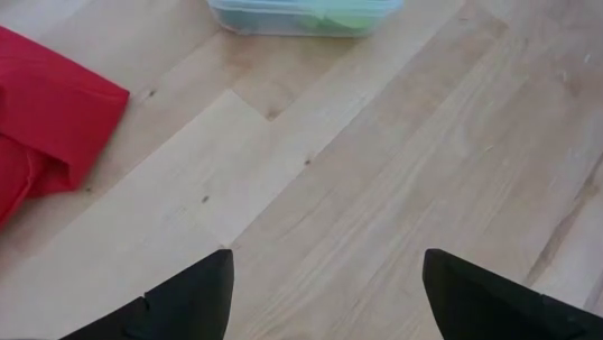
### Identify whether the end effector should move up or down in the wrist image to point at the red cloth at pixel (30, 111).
Camera frame says up.

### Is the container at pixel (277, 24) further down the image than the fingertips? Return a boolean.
False.

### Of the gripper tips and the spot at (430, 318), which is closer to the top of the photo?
The gripper tips are nearer the top of the photo than the spot at (430, 318).

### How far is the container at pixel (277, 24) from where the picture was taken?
That's 0.305 meters.

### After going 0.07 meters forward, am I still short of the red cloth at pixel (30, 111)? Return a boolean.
True

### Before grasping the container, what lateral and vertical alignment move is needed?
0.029 meters to the left and 0.095 meters up should do it.

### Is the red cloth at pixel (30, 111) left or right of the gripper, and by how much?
Probably 0.184 meters to the left.

